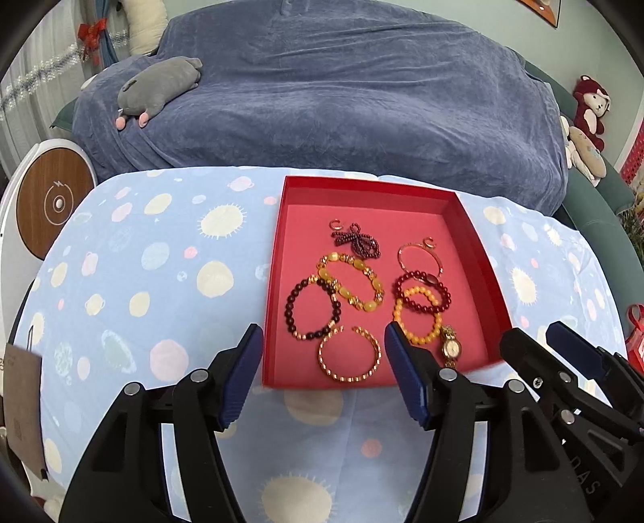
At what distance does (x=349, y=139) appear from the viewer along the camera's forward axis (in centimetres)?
70.6

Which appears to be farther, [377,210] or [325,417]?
[377,210]

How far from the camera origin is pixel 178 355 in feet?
0.68

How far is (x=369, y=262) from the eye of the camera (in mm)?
289

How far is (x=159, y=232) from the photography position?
0.30m

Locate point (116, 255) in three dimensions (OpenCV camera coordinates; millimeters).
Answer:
(-300, -9, 269)

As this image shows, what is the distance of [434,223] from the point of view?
0.34 metres

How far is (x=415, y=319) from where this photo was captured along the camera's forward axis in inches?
9.74

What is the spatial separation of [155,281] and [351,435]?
0.894ft

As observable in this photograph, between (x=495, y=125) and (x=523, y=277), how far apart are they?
910 mm

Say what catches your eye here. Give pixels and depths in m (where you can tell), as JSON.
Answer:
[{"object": "dark bead bracelet", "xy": [293, 309]}, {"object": "brown card", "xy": [22, 402]}, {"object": "shallow red tray", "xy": [276, 262], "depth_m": 0.236}, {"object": "blue velvet cover", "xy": [342, 93], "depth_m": 0.760}, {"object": "pale blue planet-print cloth", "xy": [160, 262], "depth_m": 0.269}, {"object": "chunky yellow bracelet", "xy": [354, 264]}]

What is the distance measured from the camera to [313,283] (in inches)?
10.47

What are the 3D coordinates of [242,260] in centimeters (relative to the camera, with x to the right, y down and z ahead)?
(-9.4, -0.1, 27.9)

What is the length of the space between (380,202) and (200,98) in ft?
2.88

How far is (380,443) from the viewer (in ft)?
0.57

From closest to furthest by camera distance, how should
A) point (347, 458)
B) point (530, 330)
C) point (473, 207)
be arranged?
1. point (347, 458)
2. point (530, 330)
3. point (473, 207)

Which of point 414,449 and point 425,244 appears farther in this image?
point 425,244

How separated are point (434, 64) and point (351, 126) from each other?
63.2cm
